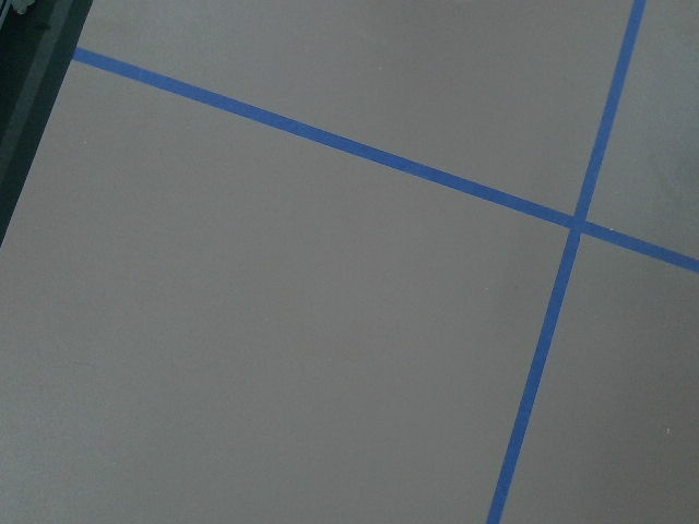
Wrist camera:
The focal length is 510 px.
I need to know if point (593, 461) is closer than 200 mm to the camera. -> No
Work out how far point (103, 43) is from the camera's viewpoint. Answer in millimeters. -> 368 mm
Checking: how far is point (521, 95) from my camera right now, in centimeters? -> 39.3 cm
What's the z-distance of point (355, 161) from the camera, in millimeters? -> 380 mm
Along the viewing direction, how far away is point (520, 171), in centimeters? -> 39.1 cm
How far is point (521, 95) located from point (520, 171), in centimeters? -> 6.0 cm
